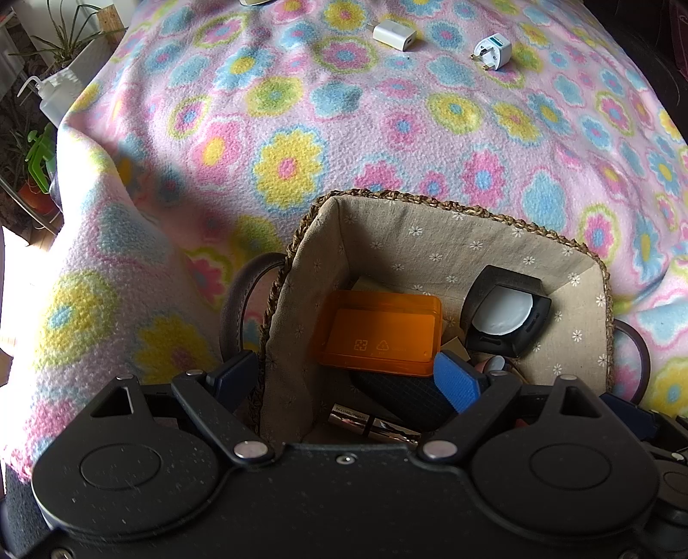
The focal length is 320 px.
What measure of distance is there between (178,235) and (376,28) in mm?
298

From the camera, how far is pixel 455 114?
235 mm

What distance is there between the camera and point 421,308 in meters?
0.235

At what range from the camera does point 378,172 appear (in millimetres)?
225

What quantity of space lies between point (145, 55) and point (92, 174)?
22.0cm

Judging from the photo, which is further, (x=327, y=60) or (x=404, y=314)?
(x=327, y=60)

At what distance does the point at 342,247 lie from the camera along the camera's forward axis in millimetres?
233

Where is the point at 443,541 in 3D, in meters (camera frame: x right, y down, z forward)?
(0.015, 0.041, 0.036)

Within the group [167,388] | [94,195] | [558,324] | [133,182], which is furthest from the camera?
[133,182]

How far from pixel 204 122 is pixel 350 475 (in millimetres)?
282

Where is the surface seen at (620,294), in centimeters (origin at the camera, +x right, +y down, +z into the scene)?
(24.7, 1.4, 21.2)

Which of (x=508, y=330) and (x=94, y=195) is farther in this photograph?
(x=508, y=330)

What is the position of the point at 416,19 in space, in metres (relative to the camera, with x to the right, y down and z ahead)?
(0.086, -0.323, 0.297)

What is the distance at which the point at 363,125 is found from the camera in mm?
227

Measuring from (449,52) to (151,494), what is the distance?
0.420 metres

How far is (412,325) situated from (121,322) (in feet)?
0.610

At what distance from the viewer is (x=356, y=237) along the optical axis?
0.752 feet

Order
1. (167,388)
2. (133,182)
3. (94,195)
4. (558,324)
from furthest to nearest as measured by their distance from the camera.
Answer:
(133,182) > (558,324) > (94,195) > (167,388)

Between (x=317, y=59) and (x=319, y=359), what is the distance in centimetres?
27.1

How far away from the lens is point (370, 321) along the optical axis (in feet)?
0.771

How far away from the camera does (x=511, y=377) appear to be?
93 mm

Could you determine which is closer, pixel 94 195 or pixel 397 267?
pixel 94 195

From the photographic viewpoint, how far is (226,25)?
282 mm
